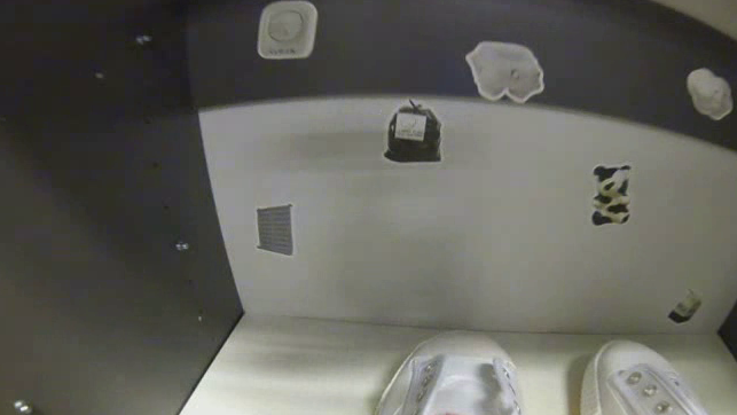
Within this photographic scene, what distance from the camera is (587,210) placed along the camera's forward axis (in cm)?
22.7

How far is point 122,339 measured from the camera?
0.157 metres

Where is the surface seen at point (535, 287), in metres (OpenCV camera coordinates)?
(0.131, 0.066, 0.258)

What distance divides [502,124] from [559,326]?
0.196 meters

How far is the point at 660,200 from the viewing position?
0.210 meters

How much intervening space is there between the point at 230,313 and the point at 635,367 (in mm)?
328

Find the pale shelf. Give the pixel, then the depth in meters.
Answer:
(296, 397), 0.225 meters

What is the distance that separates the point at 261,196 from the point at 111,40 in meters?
0.170

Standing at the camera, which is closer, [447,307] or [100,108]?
[100,108]

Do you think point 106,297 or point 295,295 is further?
point 295,295

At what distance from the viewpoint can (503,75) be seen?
0.205m

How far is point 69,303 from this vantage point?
0.124 metres

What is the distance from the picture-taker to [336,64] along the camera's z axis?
220 millimetres

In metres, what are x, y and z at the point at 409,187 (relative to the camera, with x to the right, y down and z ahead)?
(0.028, -0.016, 0.246)

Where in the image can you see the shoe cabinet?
(18, 237)

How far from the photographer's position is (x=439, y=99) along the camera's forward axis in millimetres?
219

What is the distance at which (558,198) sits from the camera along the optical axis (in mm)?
229

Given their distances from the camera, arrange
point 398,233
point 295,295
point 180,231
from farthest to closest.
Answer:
point 295,295 → point 398,233 → point 180,231

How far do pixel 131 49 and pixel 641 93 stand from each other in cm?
31.4
